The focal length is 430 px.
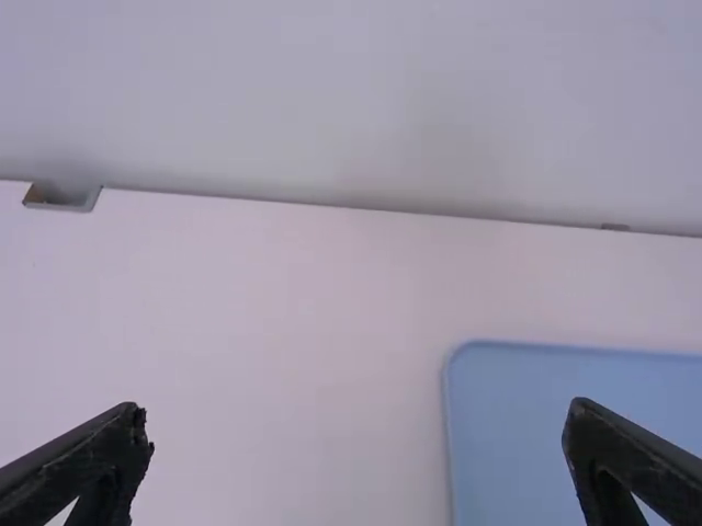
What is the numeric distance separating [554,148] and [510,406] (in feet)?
0.78

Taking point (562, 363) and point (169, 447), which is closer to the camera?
point (169, 447)

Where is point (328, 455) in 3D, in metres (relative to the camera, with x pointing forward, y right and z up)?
(0.312, -0.017, -0.136)

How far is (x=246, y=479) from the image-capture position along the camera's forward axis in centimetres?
29.8

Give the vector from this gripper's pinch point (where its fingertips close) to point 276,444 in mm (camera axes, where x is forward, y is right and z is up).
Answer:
(218, -56, -94)

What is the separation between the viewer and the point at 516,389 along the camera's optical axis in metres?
0.35

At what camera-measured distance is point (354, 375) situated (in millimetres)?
346

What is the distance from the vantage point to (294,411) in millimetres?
326

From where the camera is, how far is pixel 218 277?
38.1 cm

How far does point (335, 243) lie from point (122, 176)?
0.23m

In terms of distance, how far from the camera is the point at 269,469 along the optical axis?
0.30 m

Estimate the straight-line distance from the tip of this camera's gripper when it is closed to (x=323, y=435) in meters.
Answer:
0.24

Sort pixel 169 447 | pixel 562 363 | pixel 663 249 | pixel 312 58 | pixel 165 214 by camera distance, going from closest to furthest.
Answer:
pixel 169 447, pixel 312 58, pixel 562 363, pixel 165 214, pixel 663 249

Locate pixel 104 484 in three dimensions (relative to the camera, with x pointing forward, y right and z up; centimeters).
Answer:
(8.2, -4.8, -4.2)

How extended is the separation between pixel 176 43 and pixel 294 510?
353mm

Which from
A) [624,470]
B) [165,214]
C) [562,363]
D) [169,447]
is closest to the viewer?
[624,470]

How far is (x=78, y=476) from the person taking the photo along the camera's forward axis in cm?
7.3

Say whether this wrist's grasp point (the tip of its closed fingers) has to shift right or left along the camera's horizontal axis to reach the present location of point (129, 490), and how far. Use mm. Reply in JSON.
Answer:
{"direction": "left", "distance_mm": 47}

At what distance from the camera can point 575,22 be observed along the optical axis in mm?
306

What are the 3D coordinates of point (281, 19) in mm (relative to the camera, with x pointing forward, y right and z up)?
(311, -52, 181)

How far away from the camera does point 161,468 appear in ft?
0.97

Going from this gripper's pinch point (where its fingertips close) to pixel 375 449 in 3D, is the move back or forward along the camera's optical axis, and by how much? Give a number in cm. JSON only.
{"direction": "forward", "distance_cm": 22.3}

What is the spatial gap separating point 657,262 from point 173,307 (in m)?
0.48

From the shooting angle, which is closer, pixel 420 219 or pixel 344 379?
pixel 344 379

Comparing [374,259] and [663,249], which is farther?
[663,249]

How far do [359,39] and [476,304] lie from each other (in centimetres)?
24.2

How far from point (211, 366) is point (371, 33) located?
0.925ft
